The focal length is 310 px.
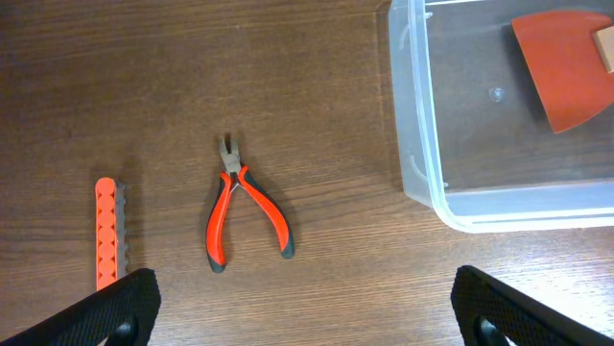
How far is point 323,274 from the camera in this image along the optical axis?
0.856ft

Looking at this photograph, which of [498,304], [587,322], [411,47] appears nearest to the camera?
[498,304]

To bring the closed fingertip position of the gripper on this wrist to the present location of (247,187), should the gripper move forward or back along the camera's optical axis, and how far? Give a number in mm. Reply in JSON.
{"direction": "forward", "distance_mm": 158}

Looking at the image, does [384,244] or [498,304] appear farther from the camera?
[384,244]

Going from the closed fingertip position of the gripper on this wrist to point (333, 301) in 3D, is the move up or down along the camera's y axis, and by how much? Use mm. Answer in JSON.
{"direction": "down", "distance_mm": 73}

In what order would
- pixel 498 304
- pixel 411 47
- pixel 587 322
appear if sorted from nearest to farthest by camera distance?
pixel 498 304 < pixel 411 47 < pixel 587 322

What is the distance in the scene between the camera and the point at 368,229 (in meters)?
0.261

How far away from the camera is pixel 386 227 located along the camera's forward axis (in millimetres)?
261

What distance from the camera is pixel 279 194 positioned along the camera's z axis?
0.862ft

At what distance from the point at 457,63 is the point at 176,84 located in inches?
9.45

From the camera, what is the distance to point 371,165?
0.859 feet

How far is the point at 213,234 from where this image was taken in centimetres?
25.2

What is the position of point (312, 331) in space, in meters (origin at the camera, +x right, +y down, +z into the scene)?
(0.003, 0.132, 0.260)

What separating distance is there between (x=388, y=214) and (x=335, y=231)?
4.6cm

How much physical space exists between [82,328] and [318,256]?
0.208 m

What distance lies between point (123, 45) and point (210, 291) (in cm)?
22.5

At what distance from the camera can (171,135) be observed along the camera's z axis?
26.6cm

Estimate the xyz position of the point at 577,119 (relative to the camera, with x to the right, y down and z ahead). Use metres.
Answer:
(0.218, -0.044, 0.250)

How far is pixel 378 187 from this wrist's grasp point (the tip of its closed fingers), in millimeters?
178

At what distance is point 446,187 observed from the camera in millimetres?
260

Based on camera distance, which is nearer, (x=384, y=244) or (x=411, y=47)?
(x=411, y=47)

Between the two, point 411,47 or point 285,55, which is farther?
point 285,55

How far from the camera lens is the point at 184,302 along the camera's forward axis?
26.3 centimetres

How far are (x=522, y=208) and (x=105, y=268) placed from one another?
0.340m

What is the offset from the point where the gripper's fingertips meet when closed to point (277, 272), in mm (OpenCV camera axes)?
(-25, 49, 166)

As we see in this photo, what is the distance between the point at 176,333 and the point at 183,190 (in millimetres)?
121

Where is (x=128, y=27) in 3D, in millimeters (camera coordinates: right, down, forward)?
(-157, -127, 268)
